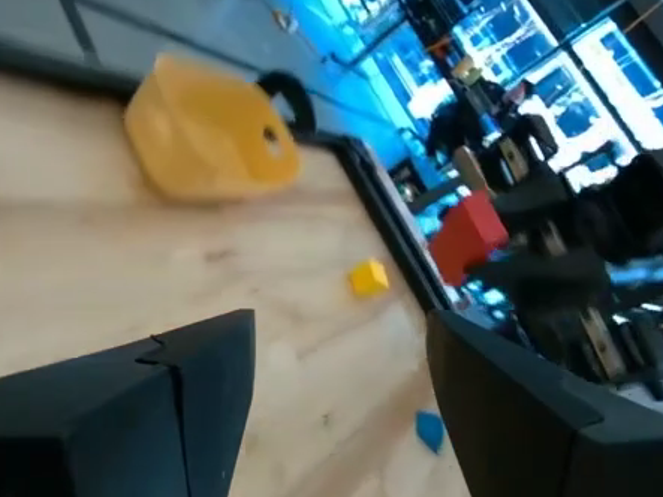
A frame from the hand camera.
### distance camera the point at [365, 41]
Use millimeters.
4412 mm

### distance camera the point at [219, 300]
Use millimeters.
361 mm

### distance camera the point at [398, 47]
Use millimeters.
4340 mm

### distance camera the point at [277, 163]
Use millimeters.
473 mm

